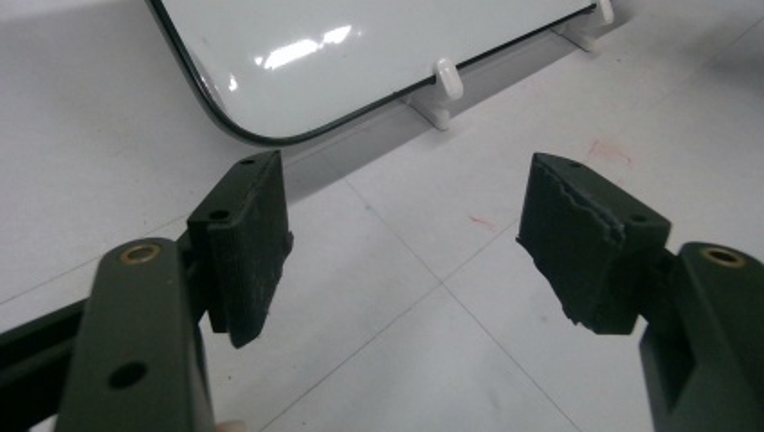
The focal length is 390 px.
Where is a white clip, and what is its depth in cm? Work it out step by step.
Position in the image: (427, 99)
Edge pixels: (425, 116), (459, 74)
Size in pixels = √((459 − 425)² + (116 − 74)²) = 54 px
Actual size ≈ 3.1 cm
Depth = focal length × actual size / size in pixels = 390 × 3.1 / 54 = 22.4 cm
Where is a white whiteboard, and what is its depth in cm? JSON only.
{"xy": [296, 62], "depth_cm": 16.6}
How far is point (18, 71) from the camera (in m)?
0.201
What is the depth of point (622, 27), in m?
0.347
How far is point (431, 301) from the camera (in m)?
0.168
